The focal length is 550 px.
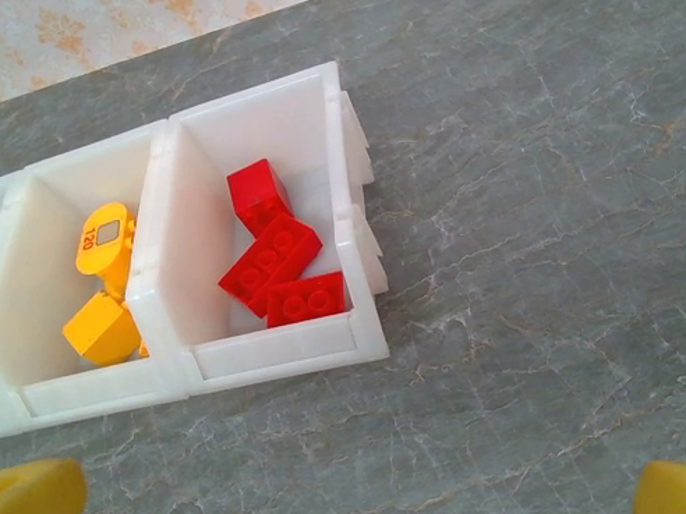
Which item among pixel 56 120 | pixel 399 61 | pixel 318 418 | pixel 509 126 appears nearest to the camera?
pixel 318 418

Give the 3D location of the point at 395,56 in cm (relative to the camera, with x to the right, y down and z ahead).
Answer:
(4.3, -16.5, 45.5)

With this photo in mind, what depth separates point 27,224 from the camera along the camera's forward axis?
0.37m

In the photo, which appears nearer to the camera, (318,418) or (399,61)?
(318,418)

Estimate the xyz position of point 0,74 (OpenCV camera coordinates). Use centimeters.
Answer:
(-40.2, -21.4, 65.8)

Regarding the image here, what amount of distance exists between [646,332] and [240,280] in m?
0.23

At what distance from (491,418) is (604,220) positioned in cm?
13.4

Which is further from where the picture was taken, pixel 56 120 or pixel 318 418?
pixel 56 120

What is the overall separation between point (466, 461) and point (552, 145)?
0.21m

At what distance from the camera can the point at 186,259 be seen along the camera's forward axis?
32.2 cm

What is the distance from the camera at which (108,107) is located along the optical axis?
568 millimetres

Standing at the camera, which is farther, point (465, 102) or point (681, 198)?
point (465, 102)

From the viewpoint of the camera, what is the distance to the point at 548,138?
0.36 metres

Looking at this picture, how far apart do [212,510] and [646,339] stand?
24.9 centimetres

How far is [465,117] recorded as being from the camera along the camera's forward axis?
15.42 inches

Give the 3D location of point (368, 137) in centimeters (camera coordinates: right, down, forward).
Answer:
(2.0, -9.0, 41.4)

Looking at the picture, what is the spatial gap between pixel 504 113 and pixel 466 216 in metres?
0.09

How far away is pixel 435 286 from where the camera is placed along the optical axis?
0.33 m

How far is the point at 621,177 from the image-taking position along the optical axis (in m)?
0.32

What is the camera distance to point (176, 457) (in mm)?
324

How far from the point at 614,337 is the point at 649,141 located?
13.4cm

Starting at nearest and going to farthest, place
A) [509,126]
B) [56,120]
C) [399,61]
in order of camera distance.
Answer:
[509,126], [399,61], [56,120]

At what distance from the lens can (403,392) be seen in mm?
298
